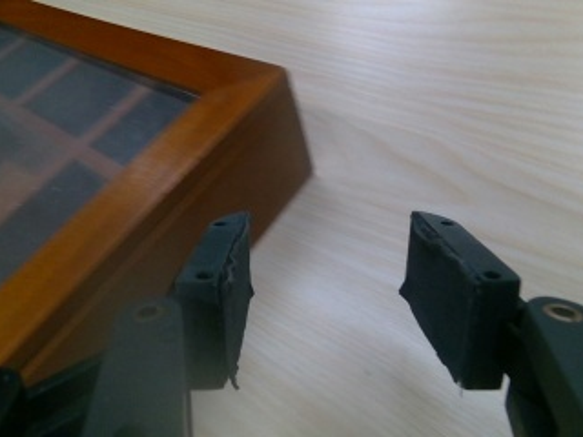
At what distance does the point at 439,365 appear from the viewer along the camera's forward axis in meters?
0.143

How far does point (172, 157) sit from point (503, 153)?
14.8 centimetres

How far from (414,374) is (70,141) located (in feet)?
0.566

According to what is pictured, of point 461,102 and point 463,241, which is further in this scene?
point 461,102

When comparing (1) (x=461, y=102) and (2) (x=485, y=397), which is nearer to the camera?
(2) (x=485, y=397)

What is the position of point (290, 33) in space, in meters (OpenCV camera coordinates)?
(-0.001, -0.130, 0.278)

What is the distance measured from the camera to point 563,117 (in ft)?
0.613

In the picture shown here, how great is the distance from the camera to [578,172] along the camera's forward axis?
0.170m

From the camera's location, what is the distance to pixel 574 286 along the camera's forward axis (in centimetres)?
14.5

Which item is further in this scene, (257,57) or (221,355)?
(257,57)

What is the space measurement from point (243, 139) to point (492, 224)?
0.360ft

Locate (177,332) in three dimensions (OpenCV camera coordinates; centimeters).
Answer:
(-1.8, 1.8, 6.3)

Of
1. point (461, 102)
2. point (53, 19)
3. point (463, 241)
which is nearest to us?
point (463, 241)

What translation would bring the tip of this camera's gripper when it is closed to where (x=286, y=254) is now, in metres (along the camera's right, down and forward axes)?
(-0.012, 0.010, 0.070)

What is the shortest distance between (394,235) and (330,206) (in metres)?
0.034

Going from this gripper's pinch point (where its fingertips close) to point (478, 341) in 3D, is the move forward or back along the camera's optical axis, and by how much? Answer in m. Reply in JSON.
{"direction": "back", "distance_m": 0.040}

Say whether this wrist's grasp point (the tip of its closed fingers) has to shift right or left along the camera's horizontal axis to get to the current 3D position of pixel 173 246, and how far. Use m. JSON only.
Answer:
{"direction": "left", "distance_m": 0.052}

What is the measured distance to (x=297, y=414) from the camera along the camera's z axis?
0.144 m

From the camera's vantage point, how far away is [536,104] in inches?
7.66

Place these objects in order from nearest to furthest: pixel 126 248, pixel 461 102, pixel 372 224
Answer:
pixel 126 248 → pixel 372 224 → pixel 461 102

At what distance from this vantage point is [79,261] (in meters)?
0.127

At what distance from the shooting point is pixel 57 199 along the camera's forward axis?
0.156 meters

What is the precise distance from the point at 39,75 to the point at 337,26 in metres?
0.186

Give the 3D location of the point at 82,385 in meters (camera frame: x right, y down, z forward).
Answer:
(-0.034, 0.027, 0.064)

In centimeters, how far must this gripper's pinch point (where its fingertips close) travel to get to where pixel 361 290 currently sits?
6.0

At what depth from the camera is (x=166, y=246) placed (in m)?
0.145

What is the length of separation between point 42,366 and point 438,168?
175mm
